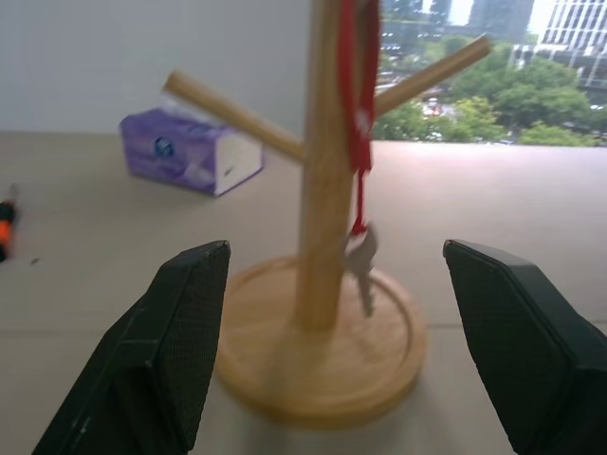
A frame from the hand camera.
how far away is the spot at (322, 373) from the camera in this shot
I need it in centimetres.

19.8 centimetres

how far away is the spot at (236, 414) from the camera in this shot
I need it in centimetres.

18.3 centimetres

how far away is the spot at (329, 115) from the camera in this shot
I need it in centimetres.

15.9 centimetres

how far away is the spot at (259, 440) from the camera in this shot
I need it in centimetres.

17.1 centimetres

